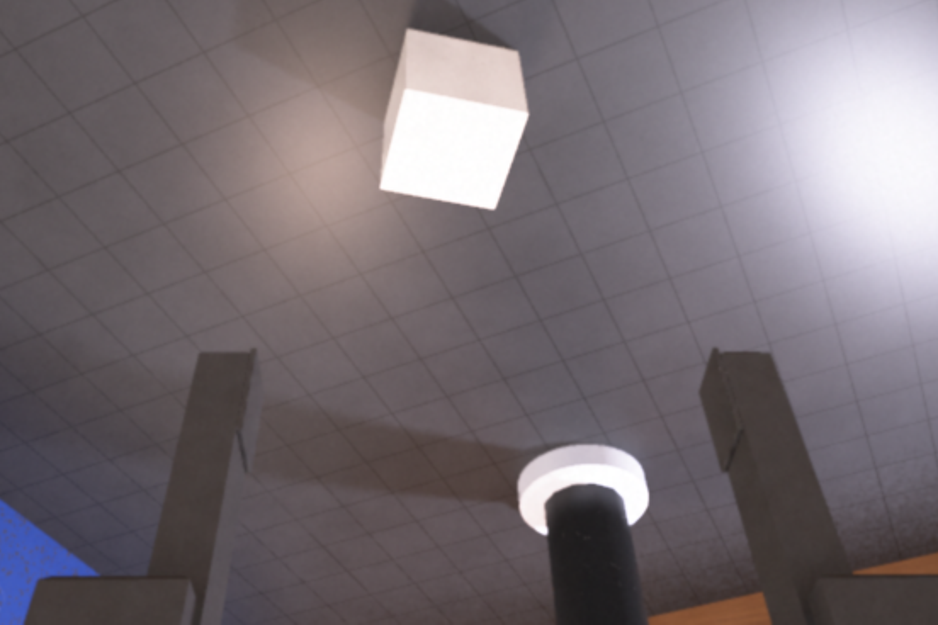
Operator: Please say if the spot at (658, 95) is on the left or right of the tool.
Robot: right
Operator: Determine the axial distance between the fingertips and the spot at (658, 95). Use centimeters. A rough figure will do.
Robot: approximately 30 centimeters
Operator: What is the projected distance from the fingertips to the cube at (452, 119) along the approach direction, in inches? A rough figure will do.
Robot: approximately 10 inches
